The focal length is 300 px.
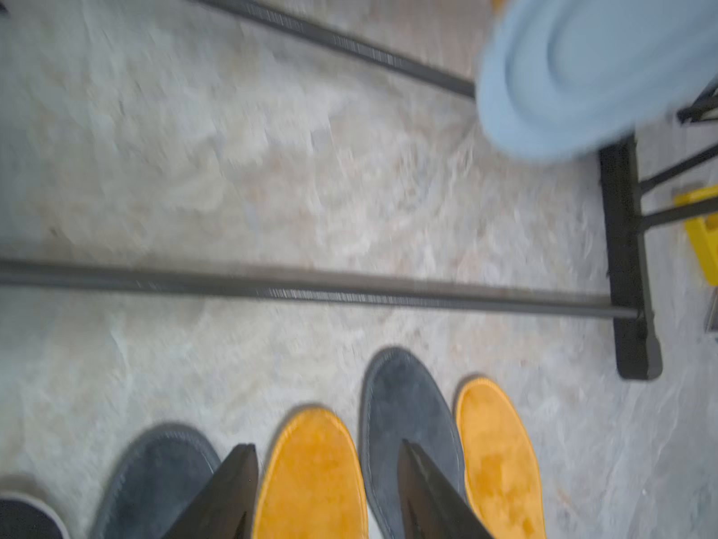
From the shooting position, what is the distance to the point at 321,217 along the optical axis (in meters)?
0.226

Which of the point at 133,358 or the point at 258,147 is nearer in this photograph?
the point at 133,358

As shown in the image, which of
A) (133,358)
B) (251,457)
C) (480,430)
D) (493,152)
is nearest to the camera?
(251,457)

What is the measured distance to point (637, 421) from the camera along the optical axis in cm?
36.0

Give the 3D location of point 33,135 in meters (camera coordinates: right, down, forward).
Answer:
(-0.185, -0.072, 0.156)

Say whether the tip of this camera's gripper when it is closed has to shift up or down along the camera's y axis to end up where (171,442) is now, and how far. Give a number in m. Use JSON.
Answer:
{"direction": "down", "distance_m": 0.038}

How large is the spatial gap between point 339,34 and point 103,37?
0.532ft

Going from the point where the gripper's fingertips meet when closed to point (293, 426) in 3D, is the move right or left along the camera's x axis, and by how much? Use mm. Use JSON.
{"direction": "left", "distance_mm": 35}

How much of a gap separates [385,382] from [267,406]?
0.088m

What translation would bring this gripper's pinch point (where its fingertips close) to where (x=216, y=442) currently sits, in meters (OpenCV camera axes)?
(-0.079, 0.045, 0.081)

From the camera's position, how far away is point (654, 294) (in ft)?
1.335

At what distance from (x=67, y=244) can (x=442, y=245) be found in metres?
0.265

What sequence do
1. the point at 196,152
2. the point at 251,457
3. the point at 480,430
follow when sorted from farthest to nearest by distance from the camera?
the point at 480,430 → the point at 196,152 → the point at 251,457

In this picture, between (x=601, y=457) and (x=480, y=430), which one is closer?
(x=480, y=430)

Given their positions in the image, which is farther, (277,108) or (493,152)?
(493,152)

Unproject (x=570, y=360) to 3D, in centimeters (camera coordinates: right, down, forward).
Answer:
(21.2, 8.8, 32.4)

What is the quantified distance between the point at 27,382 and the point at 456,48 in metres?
0.411

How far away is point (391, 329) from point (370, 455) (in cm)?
8.7

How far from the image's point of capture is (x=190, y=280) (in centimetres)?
17.5

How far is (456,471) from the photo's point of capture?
0.243m

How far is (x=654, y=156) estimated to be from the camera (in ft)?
1.476

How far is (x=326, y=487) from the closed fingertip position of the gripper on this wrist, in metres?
0.133

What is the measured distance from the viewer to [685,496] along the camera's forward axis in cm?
38.0

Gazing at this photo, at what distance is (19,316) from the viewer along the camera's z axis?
141 millimetres

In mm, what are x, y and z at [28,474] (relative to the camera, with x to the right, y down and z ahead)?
(-170, 99, 133)

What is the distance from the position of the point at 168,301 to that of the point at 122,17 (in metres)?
0.174

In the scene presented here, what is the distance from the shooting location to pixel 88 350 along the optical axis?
0.499ft
